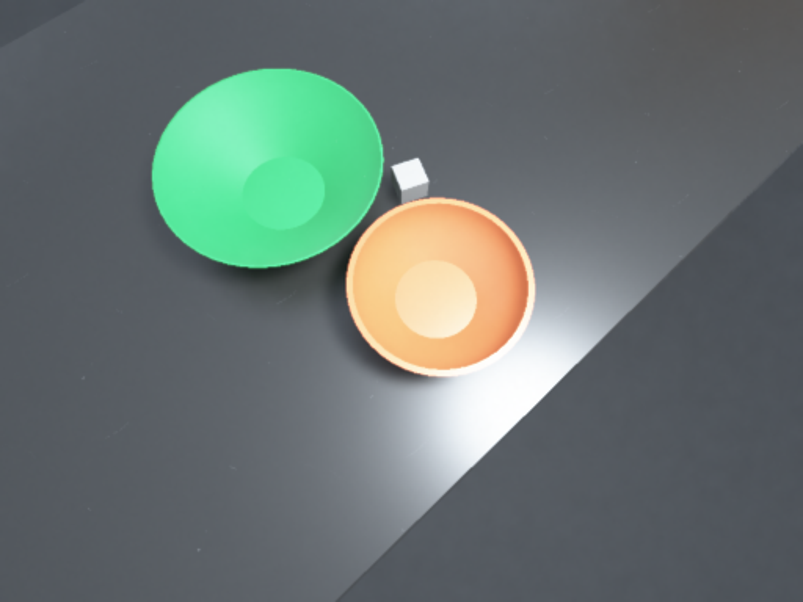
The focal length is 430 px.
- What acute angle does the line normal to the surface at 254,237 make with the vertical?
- 39°
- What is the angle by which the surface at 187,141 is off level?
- 45°
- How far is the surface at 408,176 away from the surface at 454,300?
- 4 inches
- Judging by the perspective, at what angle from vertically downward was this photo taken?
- 17°
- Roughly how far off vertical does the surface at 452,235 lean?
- 42°
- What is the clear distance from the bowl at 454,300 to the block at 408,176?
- 1 inch
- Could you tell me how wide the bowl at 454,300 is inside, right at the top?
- 5 inches
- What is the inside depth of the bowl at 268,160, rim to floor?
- 2 inches
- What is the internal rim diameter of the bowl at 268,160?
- 7 inches
